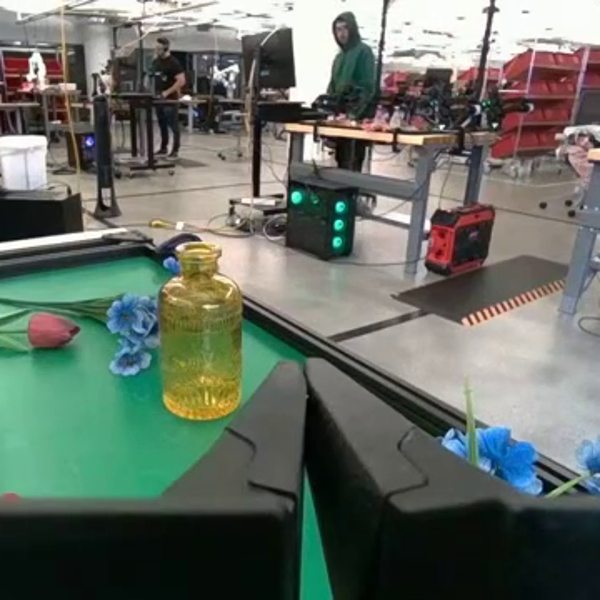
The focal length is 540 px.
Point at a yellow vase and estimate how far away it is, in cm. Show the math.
Pixel: (199, 294)
Edge pixels: (200, 244), (200, 419)
Size in pixels = 419 − 244 = 175 px
Actual size ≈ 13.4 cm
Distance = focal length × actual size ÷ size in pixels = 540 × 13.4 ÷ 175 = 41.3 cm
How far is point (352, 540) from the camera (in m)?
0.072
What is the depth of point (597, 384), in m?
2.306
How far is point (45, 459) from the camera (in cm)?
36.7
